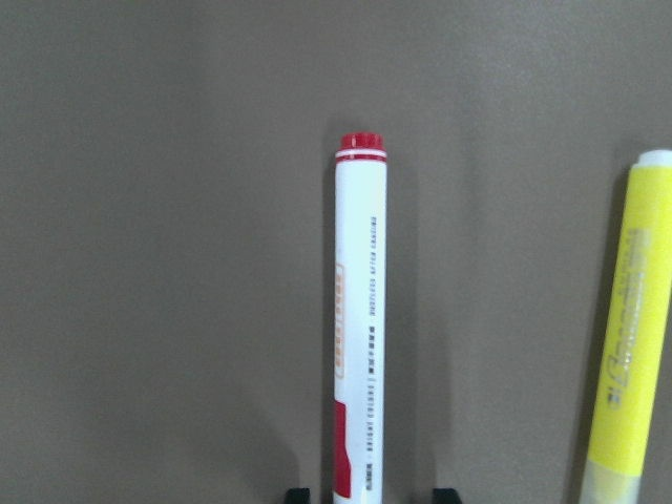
Depth to the red pen at (359, 316), please. I need it in m. -> around 0.142 metres
Find the real distance, not the image one, between the yellow marker at (625, 336) and point (569, 432). I need it in m. -> around 0.036 metres
For this image, is the yellow marker at (625, 336) less than 0.06 metres away from the camera? -> no
distance from camera to point (631, 303)? I need it in m. -> around 0.146 metres
So how far is point (155, 238) from the red pen at (359, 316)? I need it in m. -> around 0.069 metres
Let me know the depth of point (569, 432). I need it in m. -> around 0.156 metres
What is the depth value of point (588, 339)? I need it in m. -> around 0.156 metres
